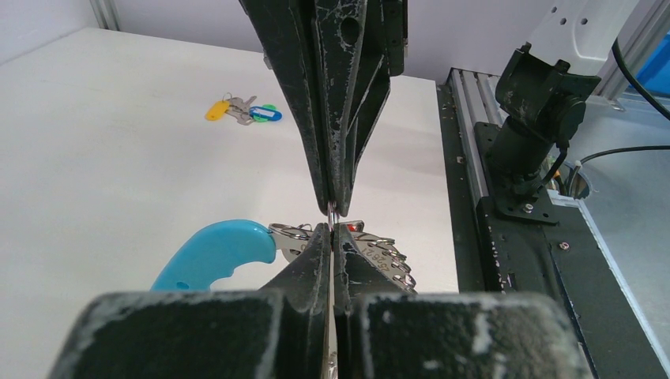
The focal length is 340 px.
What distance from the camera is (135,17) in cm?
70.5

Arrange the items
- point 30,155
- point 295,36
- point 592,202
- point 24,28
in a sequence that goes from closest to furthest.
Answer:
point 295,36, point 30,155, point 592,202, point 24,28

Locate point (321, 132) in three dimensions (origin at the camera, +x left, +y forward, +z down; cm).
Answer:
(0.7, 14.3, -2.5)

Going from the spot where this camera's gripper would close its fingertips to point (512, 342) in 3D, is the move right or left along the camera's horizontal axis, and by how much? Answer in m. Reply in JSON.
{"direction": "right", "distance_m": 0.018}

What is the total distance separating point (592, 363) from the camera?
0.895 ft

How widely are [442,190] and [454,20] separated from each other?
0.39m

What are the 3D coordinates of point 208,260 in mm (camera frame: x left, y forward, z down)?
(60, 157, 31)

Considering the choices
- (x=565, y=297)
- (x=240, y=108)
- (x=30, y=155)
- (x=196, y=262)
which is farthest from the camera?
(x=240, y=108)

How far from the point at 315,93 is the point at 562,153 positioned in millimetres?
389

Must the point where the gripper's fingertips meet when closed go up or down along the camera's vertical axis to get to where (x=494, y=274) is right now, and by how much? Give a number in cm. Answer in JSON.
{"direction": "down", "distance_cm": 6.3}

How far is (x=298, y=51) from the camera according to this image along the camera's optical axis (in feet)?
0.42

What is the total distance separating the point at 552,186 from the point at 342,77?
0.41 metres

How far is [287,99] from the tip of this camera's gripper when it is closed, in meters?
0.06

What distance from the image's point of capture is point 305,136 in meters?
0.14

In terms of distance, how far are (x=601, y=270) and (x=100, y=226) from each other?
503 millimetres

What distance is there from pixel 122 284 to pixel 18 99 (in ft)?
1.24

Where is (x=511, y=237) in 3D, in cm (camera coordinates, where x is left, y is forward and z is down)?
(-18.7, 36.4, 4.8)

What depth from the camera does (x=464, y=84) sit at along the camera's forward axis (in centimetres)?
64.5

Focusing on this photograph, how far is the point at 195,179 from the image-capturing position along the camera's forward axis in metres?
0.39

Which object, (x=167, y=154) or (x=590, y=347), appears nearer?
(x=590, y=347)

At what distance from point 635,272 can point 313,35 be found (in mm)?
416

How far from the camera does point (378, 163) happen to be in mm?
445

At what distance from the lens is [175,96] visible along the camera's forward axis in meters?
0.52

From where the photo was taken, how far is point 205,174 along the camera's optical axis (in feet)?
1.31

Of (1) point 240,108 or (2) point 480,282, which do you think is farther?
(1) point 240,108

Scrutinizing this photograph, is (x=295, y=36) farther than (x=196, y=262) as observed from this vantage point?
No

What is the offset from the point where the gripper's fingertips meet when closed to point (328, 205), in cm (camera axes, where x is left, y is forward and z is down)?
(0.2, 0.6, -1.1)
